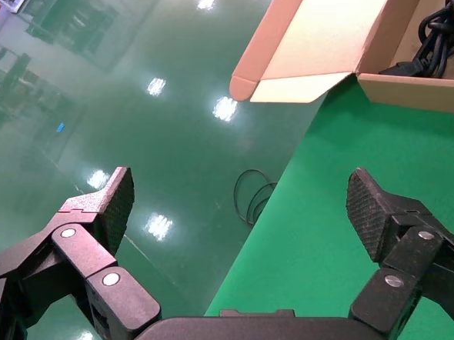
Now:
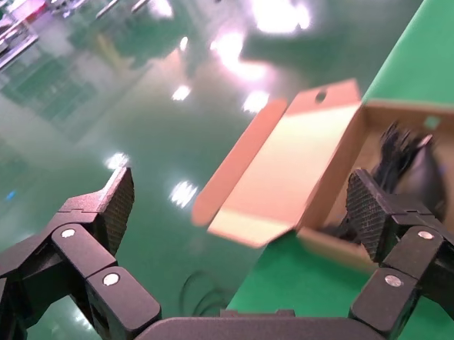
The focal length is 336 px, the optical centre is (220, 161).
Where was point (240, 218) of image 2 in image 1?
[285, 83]
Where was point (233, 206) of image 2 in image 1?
[275, 75]
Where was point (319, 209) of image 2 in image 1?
[382, 51]
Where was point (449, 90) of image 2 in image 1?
out of view
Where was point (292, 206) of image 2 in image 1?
[346, 53]
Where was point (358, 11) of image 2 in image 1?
out of view
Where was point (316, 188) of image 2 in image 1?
[377, 25]
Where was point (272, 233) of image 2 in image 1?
[325, 87]
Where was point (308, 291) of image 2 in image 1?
[375, 145]
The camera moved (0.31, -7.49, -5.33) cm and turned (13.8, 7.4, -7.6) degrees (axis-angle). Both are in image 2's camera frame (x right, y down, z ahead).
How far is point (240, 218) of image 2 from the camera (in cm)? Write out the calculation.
In image 1: (285, 83)
Lens distortion: small
Corrected for the turn = (285, 83) rotated by (-13.8, -7.4, 7.6) degrees = (244, 172)
Shift in y = 172 − 218 = -46 px
Pixels from centre = 172 − 161 = 11 px
Depth = (focal length × move down − pixels from centre × move ahead) ÷ shift = (336 × (-7.49) − 11 × (-5.33)) ÷ (-46) = (-2516.64 − (-58.63)) ÷ (-46) = -2458.01 ÷ (-46) = 53.4 cm
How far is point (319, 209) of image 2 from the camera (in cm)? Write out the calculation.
In image 1: (382, 51)
Lens distortion: small
Corrected for the turn = (382, 51) rotated by (-13.8, -7.4, 7.6) degrees = (333, 156)
Shift in y = 156 − 209 = -53 px
Pixels from centre = 156 − 161 = -5 px
Depth = (focal length × move down − pixels from centre × move ahead) ÷ shift = (336 × (-7.49) − (-5) × (-5.33)) ÷ (-53) = (-2516.64 − 26.65) ÷ (-53) = -2543.29 ÷ (-53) = 48.0 cm
